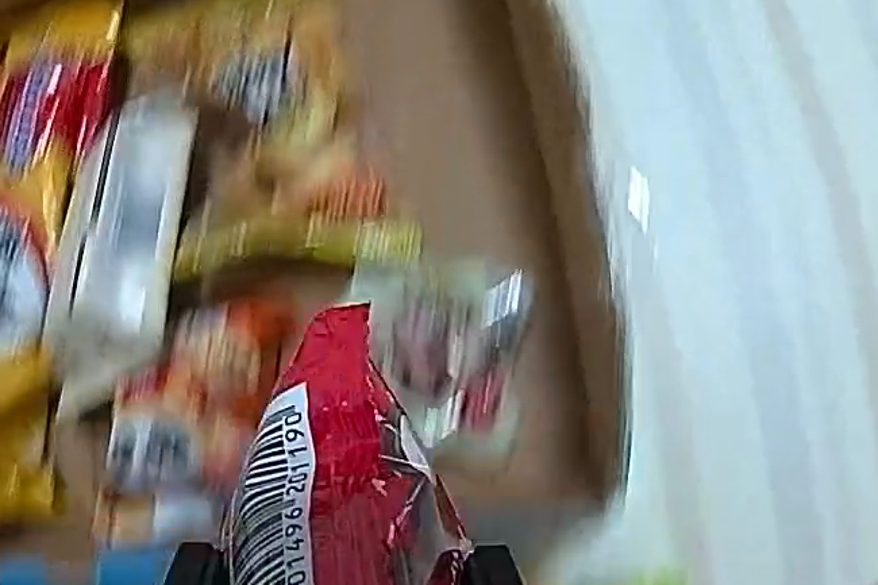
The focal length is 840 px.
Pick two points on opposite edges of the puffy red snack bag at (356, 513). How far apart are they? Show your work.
True span ≈ 2.9 cm
Edges: (228, 528), (451, 502)
Span in pixels = sqrt((451 - 228)^2 + (528 - 502)^2) = 225 px
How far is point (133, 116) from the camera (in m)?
0.298
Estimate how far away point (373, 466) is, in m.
0.104
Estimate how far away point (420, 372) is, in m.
0.264
